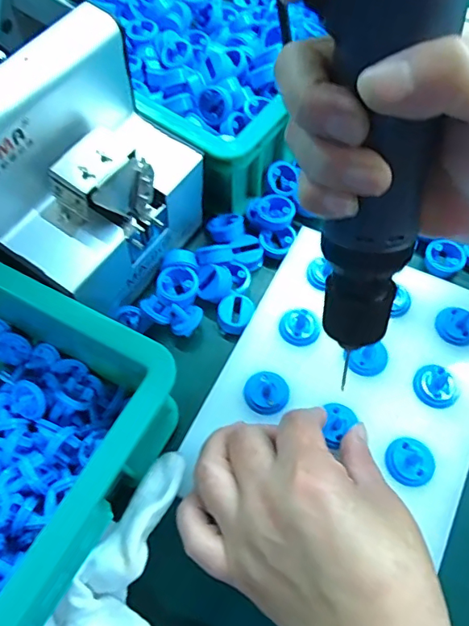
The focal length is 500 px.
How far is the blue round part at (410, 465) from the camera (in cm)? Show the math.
Edges: (384, 463), (435, 463)
Physical span ≈ 2.8 cm
Span in the image = 435 - 384 = 51 px
Distance from the camera = focal length · physical span / span in the image = 500 · 2.8 / 51 = 27.5 cm
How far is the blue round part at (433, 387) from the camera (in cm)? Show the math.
Edges: (412, 386), (457, 387)
Physical span ≈ 2.6 cm
Span in the image = √((457 - 412)² + (387 - 386)²) = 45 px
Distance from the camera = focal length · physical span / span in the image = 500 · 2.6 / 45 = 28.9 cm
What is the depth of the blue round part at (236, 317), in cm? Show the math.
Edges: (234, 293), (234, 335)
Physical span ≈ 2.9 cm
Span in the image = 335 - 293 = 42 px
Distance from the camera = focal length · physical span / span in the image = 500 · 2.9 / 42 = 34.5 cm
